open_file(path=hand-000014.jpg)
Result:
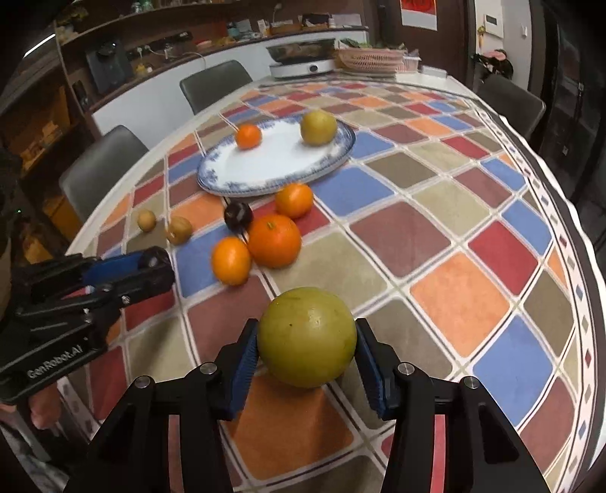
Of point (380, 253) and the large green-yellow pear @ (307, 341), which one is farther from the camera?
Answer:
Point (380, 253).
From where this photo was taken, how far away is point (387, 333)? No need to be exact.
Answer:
14 cm.
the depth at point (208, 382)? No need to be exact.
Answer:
7 cm.
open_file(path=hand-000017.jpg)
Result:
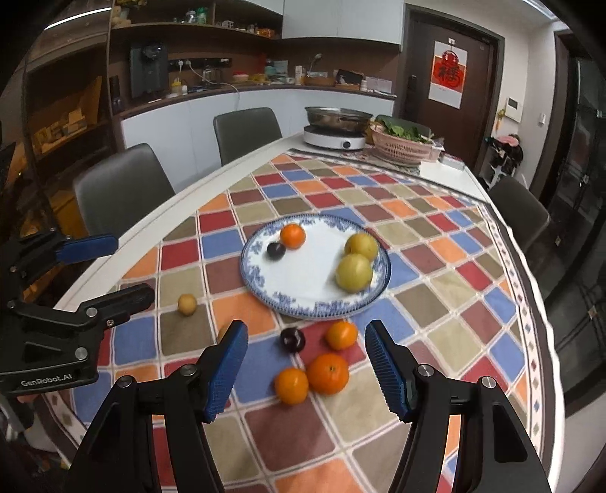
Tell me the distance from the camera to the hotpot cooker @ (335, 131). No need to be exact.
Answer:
75 cm.
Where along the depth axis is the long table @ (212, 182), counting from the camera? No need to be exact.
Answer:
55 cm.
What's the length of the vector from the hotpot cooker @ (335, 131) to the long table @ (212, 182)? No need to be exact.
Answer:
48 cm.
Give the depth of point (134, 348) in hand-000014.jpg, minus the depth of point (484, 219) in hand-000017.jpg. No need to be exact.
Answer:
-35 cm.
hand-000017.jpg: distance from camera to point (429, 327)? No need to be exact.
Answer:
27 cm.
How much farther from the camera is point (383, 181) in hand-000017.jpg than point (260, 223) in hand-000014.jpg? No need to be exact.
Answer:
43 cm.
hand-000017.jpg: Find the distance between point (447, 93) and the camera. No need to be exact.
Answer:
148 cm.
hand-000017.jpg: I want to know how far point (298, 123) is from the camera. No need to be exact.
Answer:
183 cm.
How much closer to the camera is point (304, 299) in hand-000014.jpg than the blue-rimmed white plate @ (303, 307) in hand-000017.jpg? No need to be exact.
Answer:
18 cm.
